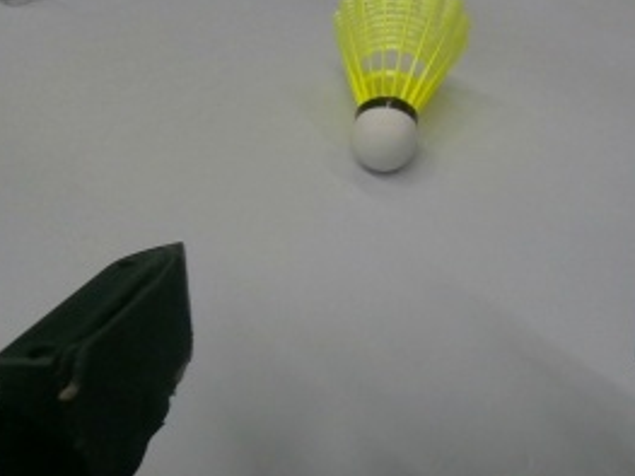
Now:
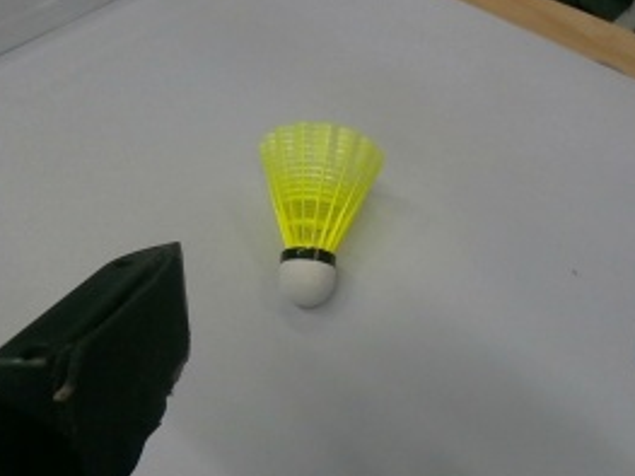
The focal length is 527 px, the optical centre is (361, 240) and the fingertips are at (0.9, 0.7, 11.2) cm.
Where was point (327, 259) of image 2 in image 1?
[410, 113]
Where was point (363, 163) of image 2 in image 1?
[450, 19]
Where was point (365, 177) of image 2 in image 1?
[452, 36]
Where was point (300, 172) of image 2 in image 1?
[381, 21]
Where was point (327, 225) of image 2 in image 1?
[409, 79]
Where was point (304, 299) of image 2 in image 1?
[380, 159]
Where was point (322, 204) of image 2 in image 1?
[404, 55]
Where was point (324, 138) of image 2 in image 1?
out of view
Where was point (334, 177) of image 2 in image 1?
[418, 27]
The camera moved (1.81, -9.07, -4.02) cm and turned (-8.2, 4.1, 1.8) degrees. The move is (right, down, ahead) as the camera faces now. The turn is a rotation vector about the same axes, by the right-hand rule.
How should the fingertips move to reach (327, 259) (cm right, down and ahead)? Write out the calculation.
Same point in image 1: (410, 113)
Lens distortion: small
With the camera's turn undone = (410, 113) rotated by (8.2, -4.1, -1.8) degrees = (368, 29)
Shift in y = 29 - 259 = -230 px
Pixels from centre = 29 - 240 = -211 px
Depth = (focal length * move down - pixels from centre * move ahead) / shift = (527 * (-9.07) - (-211) * (-4.02)) / (-230) = (-4779.89 - 848.22) / (-230) = -5628.11 / (-230) = 24.5 cm
Right of the camera = (x - centre x) * depth / focal length = (327 - 361) * 24.5 / 527 = -1.6 cm
Down from the camera = (y - centre y) * depth / focal length = (259 - 240) * 24.5 / 527 = 0.9 cm
From the fingertips = (right, down, depth) - fingertips = (-1.6, 0.9, 24.5) - (0.9, 0.7, 11.2) = (-2.5, 0.2, 13.3) cm
Between the fingers? no
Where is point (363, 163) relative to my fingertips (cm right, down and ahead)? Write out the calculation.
Same point in image 1: (450, 19)
Lens distortion: small
With the camera's turn undone = (450, 19) rotated by (8.2, -4.1, -1.8) degrees = (408, -76)
Shift in y = -76 - 163 = -239 px
Pixels from centre = -76 - 240 = -316 px
Depth = (focal length * move down - pixels from centre * move ahead) / shift = (527 * (-9.07) - (-316) * (-4.02)) / (-239) = (-4779.89 - 1270.32) / (-239) = -6050.21 / (-239) = 25.3 cm
Right of the camera = (x - centre x) * depth / focal length = (363 - 361) * 25.3 / 527 = 0.1 cm
Down from the camera = (y - centre y) * depth / focal length = (163 - 240) * 25.3 / 527 = -3.7 cm
From the fingertips = (right, down, depth) - fingertips = (0.1, -3.7, 25.3) - (0.9, 0.7, 11.2) = (-0.8, -4.4, 14.1) cm
Between the fingers? no
